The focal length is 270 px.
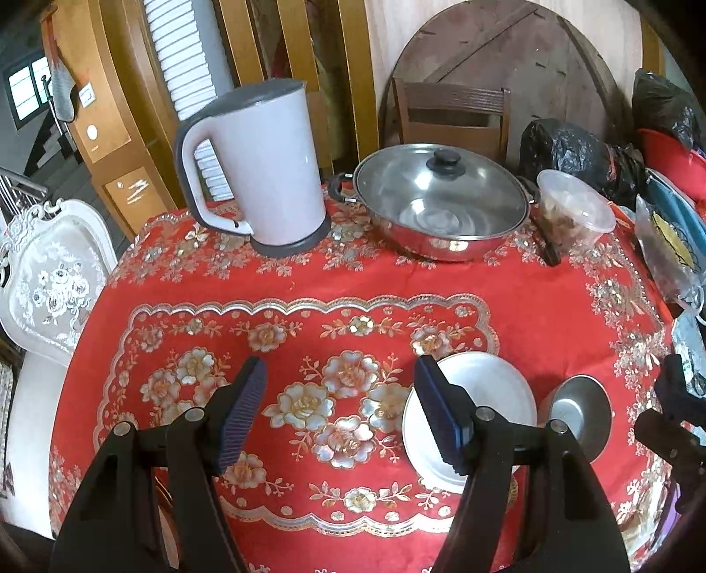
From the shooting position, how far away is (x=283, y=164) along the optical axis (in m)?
0.312

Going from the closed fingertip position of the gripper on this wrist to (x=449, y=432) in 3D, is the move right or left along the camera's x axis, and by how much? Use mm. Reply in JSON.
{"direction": "right", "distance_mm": 35}

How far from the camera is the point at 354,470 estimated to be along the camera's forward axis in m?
0.224

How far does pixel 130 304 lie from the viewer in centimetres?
40.0

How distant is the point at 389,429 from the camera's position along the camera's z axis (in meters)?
0.246

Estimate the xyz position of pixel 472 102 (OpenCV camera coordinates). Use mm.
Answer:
(410, -577, 621)

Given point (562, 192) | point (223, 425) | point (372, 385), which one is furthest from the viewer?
point (562, 192)

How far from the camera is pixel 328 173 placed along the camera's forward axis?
3.101 ft

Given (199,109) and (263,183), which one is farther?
(199,109)

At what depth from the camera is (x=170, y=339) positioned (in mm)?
344

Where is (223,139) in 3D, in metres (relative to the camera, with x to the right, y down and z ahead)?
(-0.138, -0.177, 0.267)

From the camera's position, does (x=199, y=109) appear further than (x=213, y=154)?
No

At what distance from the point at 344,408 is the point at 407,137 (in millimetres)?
768

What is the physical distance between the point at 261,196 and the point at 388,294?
0.697 ft

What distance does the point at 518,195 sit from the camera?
33.8cm

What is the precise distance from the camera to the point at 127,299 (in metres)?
0.410

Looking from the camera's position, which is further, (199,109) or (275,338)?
(199,109)

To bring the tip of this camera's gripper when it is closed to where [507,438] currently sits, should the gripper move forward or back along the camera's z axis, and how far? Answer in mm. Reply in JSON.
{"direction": "back", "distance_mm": 71}

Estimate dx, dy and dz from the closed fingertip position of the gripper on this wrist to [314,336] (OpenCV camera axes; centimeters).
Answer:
(-3.0, 2.2, 19.4)

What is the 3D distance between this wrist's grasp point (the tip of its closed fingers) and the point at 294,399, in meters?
0.177

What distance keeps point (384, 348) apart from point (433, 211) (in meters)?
0.269

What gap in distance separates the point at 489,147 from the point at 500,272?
63.8cm

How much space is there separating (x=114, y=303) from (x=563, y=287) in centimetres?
80.8

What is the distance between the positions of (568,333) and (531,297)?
79mm

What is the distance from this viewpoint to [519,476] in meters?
0.186

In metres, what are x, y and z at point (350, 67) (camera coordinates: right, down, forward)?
(0.033, -0.681, 0.630)

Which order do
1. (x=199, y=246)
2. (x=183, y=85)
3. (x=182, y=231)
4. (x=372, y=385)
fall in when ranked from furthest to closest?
(x=183, y=85) → (x=182, y=231) → (x=199, y=246) → (x=372, y=385)
